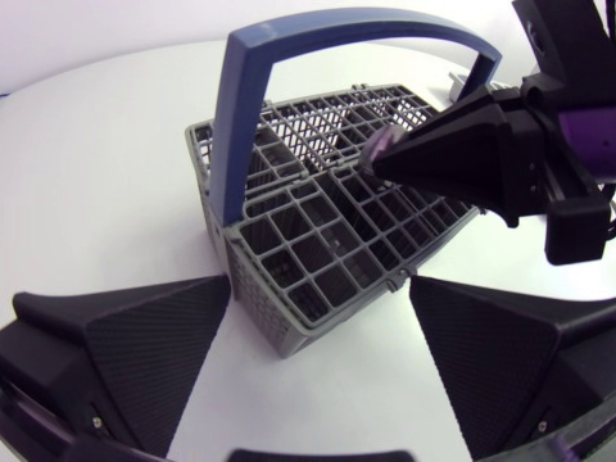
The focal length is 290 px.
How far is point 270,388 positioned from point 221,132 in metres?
0.190

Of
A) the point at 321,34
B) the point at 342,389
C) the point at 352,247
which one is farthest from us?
the point at 342,389

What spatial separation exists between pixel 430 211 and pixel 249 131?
4.77 inches

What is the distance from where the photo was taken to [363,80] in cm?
48.9

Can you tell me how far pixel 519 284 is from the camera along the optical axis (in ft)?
0.970

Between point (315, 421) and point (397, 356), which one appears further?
point (397, 356)

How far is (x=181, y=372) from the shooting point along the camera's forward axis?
7.2 cm

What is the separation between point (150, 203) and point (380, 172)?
235 millimetres

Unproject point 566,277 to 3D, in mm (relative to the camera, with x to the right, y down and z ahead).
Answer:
(402, 84, 318)

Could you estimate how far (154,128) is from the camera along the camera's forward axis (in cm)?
32.6

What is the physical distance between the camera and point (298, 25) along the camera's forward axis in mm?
75

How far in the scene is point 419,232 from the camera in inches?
6.32

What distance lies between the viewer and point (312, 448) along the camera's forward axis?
18.0 centimetres

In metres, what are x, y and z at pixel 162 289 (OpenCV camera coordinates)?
(-0.039, 0.016, 0.071)

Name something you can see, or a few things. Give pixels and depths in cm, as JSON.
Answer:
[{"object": "blue handle", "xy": [243, 128], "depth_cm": 9.4}]

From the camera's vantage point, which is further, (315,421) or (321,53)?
(321,53)

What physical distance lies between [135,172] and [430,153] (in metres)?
0.304

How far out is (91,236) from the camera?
0.235 meters
